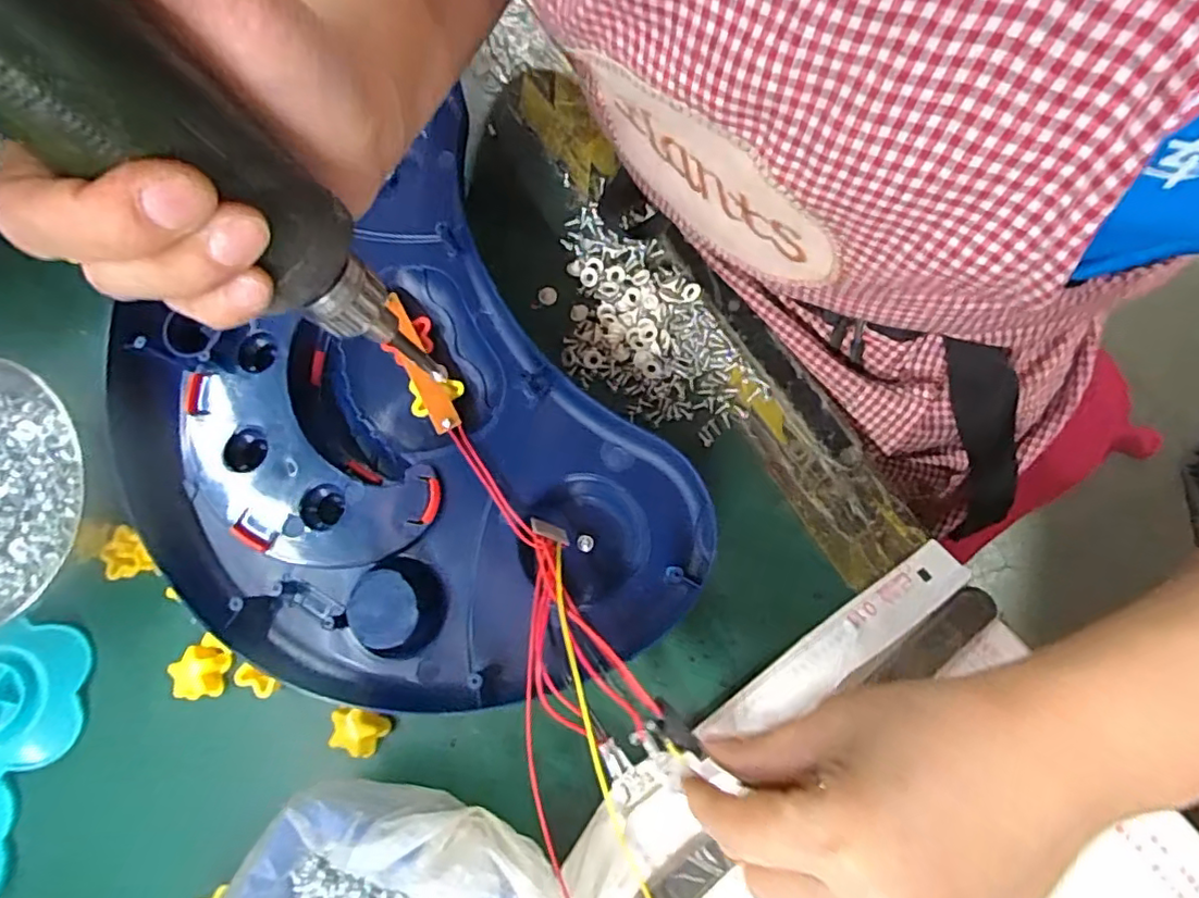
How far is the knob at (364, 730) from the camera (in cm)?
29.3
